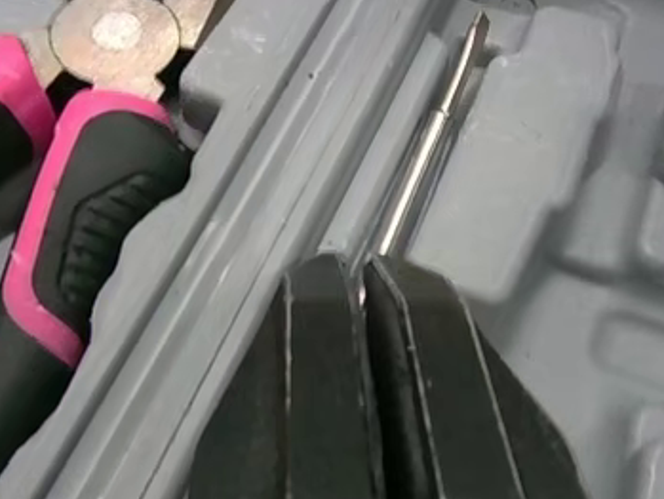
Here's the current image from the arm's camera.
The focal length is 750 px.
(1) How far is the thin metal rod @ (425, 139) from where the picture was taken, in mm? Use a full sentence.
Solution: The camera is separated from the thin metal rod @ (425, 139) by 124 millimeters.
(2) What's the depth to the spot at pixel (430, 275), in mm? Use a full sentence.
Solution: The range from the camera to the spot at pixel (430, 275) is 94 millimeters.
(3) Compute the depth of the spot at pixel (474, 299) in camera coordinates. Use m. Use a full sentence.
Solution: The z-distance from the camera to the spot at pixel (474, 299) is 0.104 meters.
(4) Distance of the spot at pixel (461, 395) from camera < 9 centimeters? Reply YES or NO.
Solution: YES
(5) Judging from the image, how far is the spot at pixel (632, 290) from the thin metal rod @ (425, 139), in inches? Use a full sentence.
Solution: In the real scene, the spot at pixel (632, 290) and the thin metal rod @ (425, 139) are separated by 1.6 inches, point to point.
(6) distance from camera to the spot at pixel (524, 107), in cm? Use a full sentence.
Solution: From the viewpoint of this photo, the spot at pixel (524, 107) is 12.5 centimeters away.
